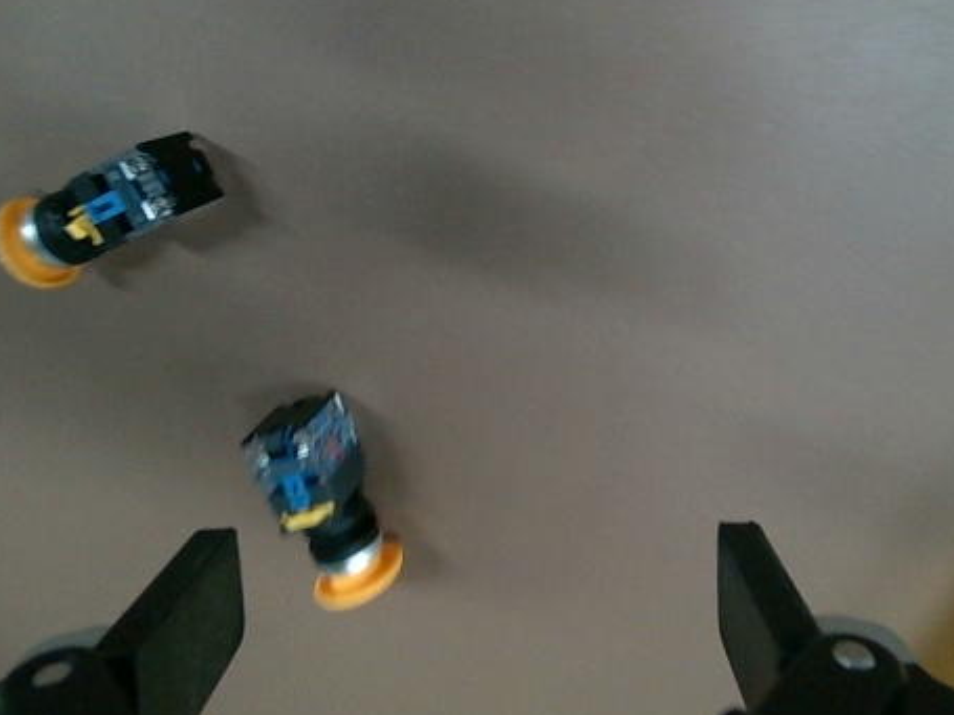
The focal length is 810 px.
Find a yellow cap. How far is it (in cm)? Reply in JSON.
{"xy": [13, 252], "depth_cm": 31.1}
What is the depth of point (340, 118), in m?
0.309
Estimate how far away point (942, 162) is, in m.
0.275
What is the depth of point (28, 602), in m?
0.406
